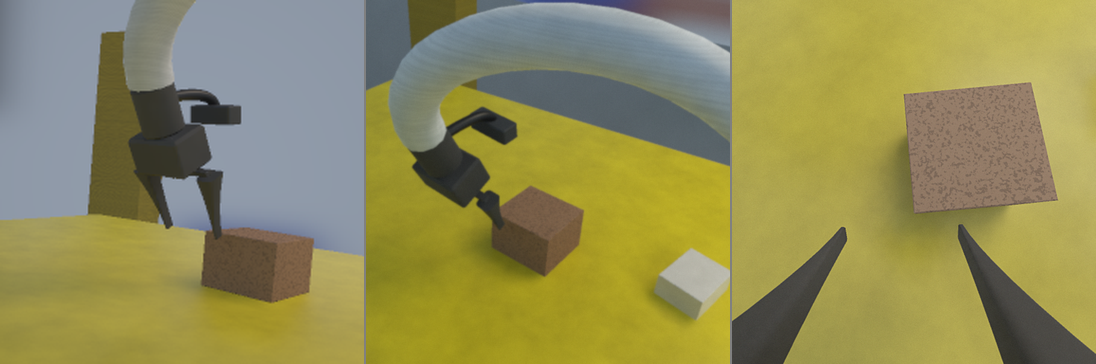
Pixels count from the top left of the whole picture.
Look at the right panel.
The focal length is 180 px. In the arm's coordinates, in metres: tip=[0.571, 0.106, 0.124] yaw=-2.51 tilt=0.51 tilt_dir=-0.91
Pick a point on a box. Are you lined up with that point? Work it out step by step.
Box: pixel (976, 149)
Spot straight below the gripper: (907, 226)
Offset right in the picture ~ 0.058 m
Offset up in the picture ~ 0.060 m
Picture right, in the arm's axes = (cos(yaw), sin(yaw)) = (cos(-2.51), sin(-2.51)) = (-0.807, -0.590)
Picture up, in the arm's axes = (-sin(yaw), cos(yaw)) = (0.590, -0.807)
Move = offset right * picture right + offset up * picture up = 0.058 * (-0.807, -0.590) + 0.060 * (0.590, -0.807) = (-0.011, -0.083) m
New position = tip + move = (0.571, 0.106) + (-0.011, -0.083) = (0.560, 0.023) m
Length of the move = sqrt((-0.011)**2 + (-0.083)**2) = 0.084 m
Lined up (within 0.02 m)? 0.084 >= 0.02, so no
